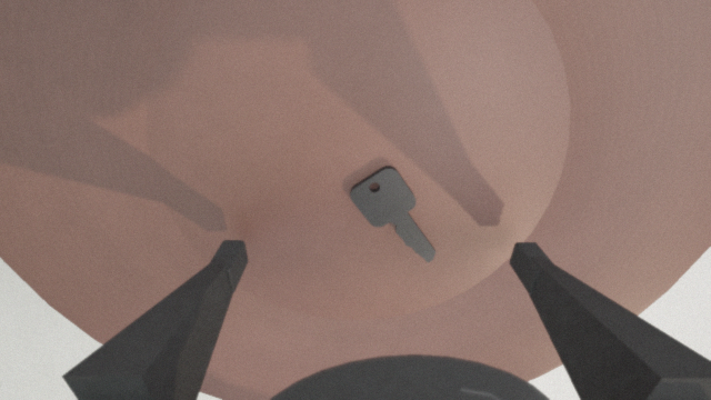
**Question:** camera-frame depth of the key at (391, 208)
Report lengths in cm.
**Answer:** About 12.0 cm

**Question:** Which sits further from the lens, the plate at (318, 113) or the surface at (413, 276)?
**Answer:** The surface at (413, 276)

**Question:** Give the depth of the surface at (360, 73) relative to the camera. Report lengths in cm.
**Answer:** About 10.0 cm

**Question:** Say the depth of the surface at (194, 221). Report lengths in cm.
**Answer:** About 12.4 cm

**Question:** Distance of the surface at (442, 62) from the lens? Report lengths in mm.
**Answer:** About 99 mm

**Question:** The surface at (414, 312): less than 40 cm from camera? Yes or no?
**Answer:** Yes

